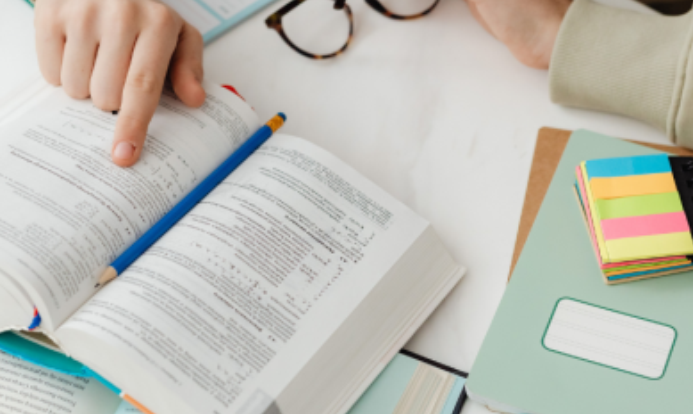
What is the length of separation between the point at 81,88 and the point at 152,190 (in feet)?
0.40

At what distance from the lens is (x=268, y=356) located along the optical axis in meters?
0.53

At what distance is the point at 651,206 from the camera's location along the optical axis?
25.0 inches

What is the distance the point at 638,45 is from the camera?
0.73 meters

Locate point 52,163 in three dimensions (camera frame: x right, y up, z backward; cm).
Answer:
(-22, 3, -59)

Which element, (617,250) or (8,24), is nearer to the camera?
(617,250)

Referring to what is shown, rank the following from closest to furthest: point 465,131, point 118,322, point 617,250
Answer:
point 118,322, point 617,250, point 465,131

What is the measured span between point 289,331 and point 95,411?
0.15m

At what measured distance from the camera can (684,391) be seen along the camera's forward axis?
1.85 ft

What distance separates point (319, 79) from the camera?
76 centimetres

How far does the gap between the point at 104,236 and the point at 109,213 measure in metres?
0.02

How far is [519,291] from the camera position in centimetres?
62

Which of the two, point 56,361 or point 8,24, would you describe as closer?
point 56,361

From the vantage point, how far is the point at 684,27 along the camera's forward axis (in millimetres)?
736

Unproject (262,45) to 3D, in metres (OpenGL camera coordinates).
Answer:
(-0.08, 0.16, -0.78)

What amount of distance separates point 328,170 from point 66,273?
21 centimetres

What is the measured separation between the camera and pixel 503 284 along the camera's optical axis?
0.64 m

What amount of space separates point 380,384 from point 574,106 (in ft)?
1.09

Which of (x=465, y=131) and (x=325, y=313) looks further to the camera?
(x=465, y=131)

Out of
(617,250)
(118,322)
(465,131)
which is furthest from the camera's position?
(465,131)

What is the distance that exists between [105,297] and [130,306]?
0.08 ft

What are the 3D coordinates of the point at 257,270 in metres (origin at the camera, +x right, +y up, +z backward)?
(-0.06, -0.04, -0.57)

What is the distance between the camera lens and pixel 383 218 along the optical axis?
2.05ft
